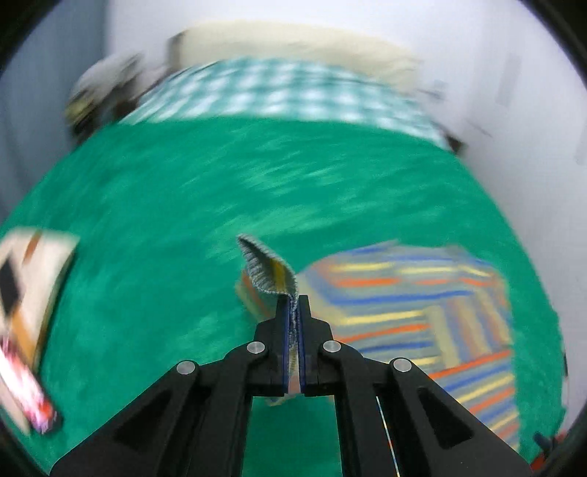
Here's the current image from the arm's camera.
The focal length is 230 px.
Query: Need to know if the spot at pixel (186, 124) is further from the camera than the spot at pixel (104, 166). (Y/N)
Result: Y
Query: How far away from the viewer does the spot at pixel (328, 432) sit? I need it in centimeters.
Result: 18.5 centimeters
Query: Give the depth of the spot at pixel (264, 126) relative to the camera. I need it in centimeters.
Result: 69.6 centimeters
